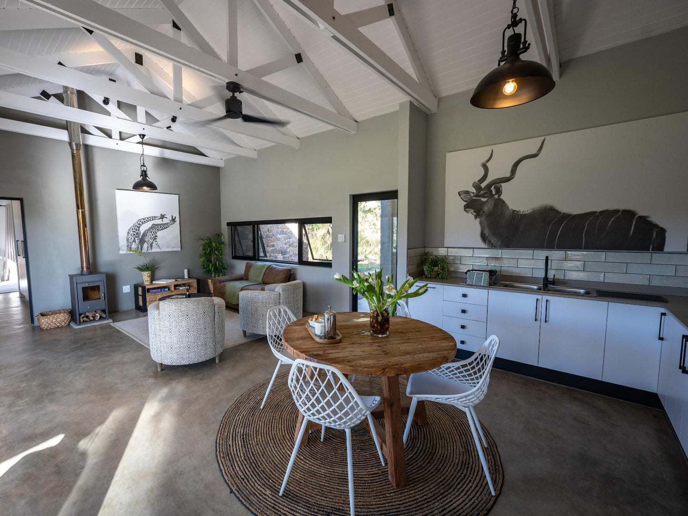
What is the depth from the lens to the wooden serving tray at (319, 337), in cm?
200.8
